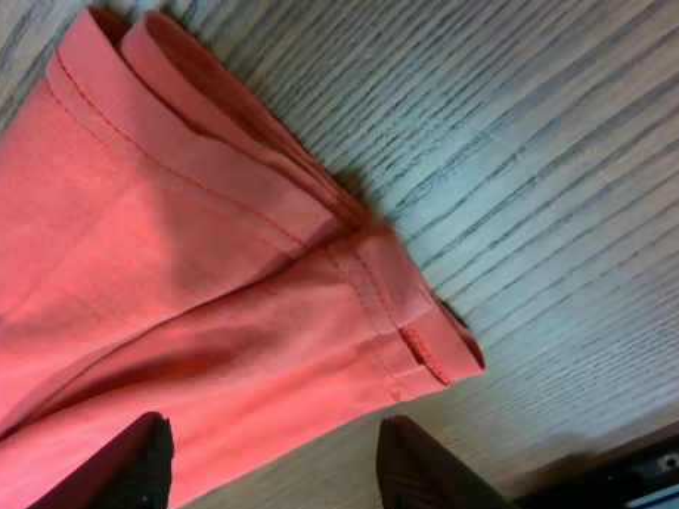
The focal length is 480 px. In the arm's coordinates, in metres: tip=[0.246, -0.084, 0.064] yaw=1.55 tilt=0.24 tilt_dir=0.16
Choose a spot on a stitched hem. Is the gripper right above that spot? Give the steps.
Stitched hem: pixel (247, 207)
Where the gripper would land: (265, 249)
Error right in the image ≈ -0.005 m
Error up in the image ≈ 0.014 m
Image right, in the arm's axes = (cos(yaw), sin(yaw)) = (cos(1.55), sin(1.55)) = (0.021, 1.000)
Image up, in the arm's axes = (-sin(yaw), cos(yaw)) = (-1.000, 0.021)
Move = error right · image right + error up · image up = -0.005 · (0.021, 1.000) + 0.014 · (-1.000, 0.021) = (-0.014, -0.005) m
Target = tip + move = (0.246, -0.084) + (-0.014, -0.005) = (0.232, -0.089) m
Length of the move = √((-0.014)² + (-0.005)²) = 0.015 m
Lined up (within 0.02 m)? 0.015 < 0.02, so yes
